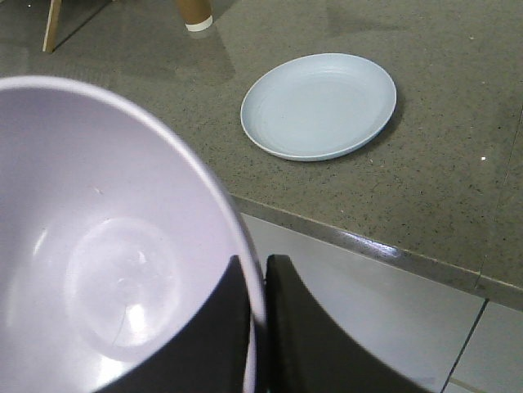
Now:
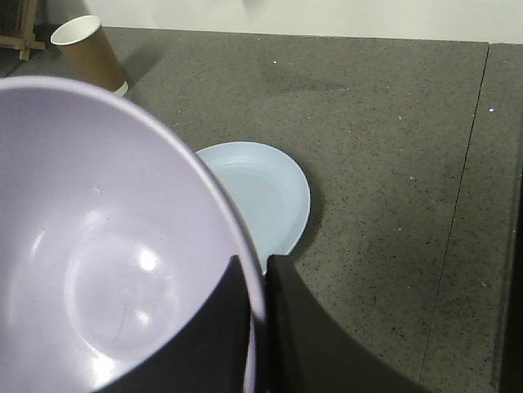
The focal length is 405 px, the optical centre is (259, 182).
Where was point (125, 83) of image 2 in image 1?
[211, 16]
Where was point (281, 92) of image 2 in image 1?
[358, 21]
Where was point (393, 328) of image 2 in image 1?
[470, 186]
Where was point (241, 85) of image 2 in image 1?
[319, 16]
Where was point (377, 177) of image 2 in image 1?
[452, 82]
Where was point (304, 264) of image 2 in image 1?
[389, 145]
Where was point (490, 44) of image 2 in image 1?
out of view
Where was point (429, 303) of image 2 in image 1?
[501, 169]
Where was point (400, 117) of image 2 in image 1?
[471, 38]
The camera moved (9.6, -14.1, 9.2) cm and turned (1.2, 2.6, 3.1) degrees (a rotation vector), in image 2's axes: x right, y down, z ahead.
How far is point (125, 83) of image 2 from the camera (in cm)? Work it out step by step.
Match in image 1: (211, 16)
Lens distortion: small
With the camera's turn undone = (211, 16) rotated by (-1.2, -2.6, -3.1) degrees = (184, 28)
Disparity in x = 184 - 125 = 59 px
Pixels from centre = 184 - 259 = -75 px
Depth = (focal length * move right - pixels from centre * move ahead) / disparity = (405 * 9.6 - (-75) * 9.2) / 59 = (3888 - (-690)) / 59 = 4578 / 59 = 77.6 cm
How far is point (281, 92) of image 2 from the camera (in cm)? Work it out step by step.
Match in image 1: (358, 21)
Lens distortion: small
With the camera's turn undone = (358, 21) rotated by (-1.2, -2.6, -3.1) degrees = (330, 28)
Disparity in y = 28 - 92 = -64 px
Pixels from centre = 28 - 182 = -154 px
Depth = (focal length * move down - pixels from centre * move ahead) / disparity = (405 * (-14.1) - (-154) * 9.2) / (-64) = (-5710.5 - (-1416.8)) / (-64) = -4293.7 / (-64) = 67.1 cm
